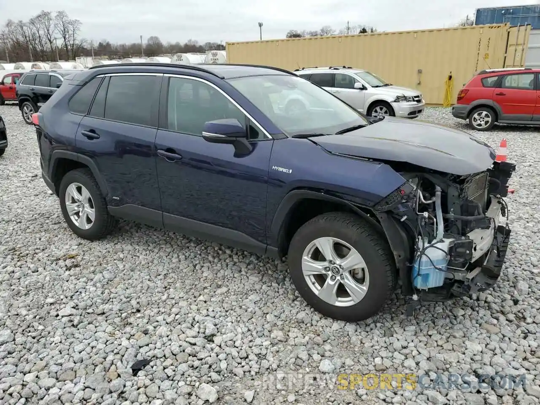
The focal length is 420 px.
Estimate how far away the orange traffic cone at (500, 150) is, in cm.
349.4
